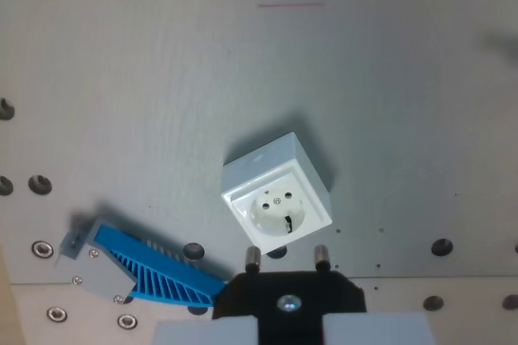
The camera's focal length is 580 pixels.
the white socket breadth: 0.068 m.
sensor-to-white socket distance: 0.421 m.
